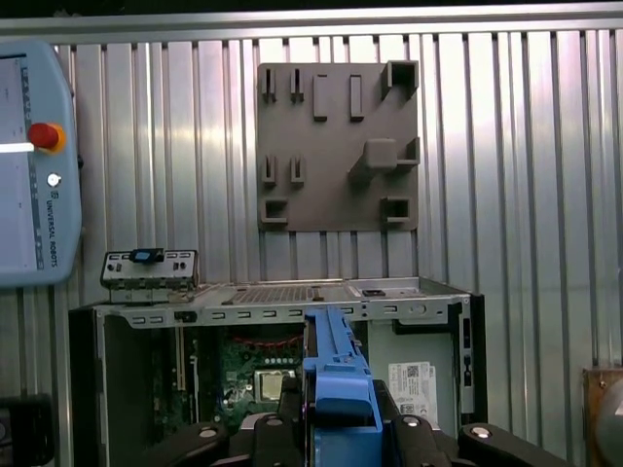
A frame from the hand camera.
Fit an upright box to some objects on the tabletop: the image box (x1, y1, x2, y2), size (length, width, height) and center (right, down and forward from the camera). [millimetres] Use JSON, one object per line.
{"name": "gray plastic fixture board", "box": [257, 61, 420, 232], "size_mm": [212, 203, 147], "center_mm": [36, -112, 432]}

